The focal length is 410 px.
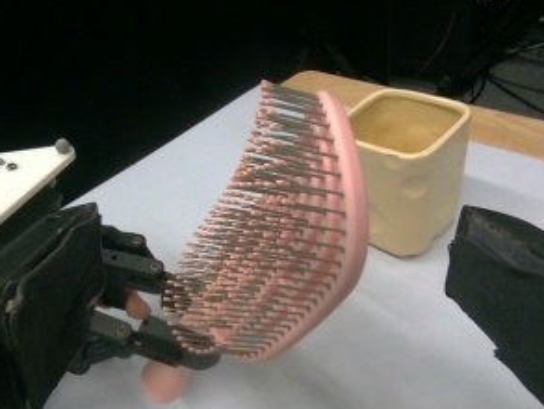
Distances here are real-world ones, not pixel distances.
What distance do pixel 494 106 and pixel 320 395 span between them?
1535mm

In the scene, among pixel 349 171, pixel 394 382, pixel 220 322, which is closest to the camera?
pixel 349 171

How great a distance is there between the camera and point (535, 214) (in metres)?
0.361

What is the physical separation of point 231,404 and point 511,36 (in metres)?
1.952

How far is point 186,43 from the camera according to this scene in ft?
3.941

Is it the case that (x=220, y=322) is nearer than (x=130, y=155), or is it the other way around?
(x=220, y=322)

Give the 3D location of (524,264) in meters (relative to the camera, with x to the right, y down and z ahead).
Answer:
(0.044, 0.011, 0.075)

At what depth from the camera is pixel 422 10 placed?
4.965 ft

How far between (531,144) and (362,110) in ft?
0.781

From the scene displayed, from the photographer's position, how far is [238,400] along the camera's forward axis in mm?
283

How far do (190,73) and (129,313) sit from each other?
44.74 inches

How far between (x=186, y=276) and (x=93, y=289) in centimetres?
9.3

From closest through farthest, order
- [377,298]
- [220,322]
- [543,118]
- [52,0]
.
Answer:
1. [220,322]
2. [377,298]
3. [52,0]
4. [543,118]

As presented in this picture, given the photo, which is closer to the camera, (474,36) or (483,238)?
(483,238)

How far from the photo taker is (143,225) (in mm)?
439

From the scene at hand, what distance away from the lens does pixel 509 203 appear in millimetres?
374

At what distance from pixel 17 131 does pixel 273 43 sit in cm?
90.7

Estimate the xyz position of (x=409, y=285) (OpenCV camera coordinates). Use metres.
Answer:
(0.107, 0.064, 0.330)

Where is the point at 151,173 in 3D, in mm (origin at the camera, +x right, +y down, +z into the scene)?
(-156, -40, 510)

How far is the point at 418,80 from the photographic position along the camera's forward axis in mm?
1696

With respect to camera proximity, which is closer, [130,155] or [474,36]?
[130,155]

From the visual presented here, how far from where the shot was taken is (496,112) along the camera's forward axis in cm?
51.1

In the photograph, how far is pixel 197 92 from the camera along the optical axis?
4.271 feet
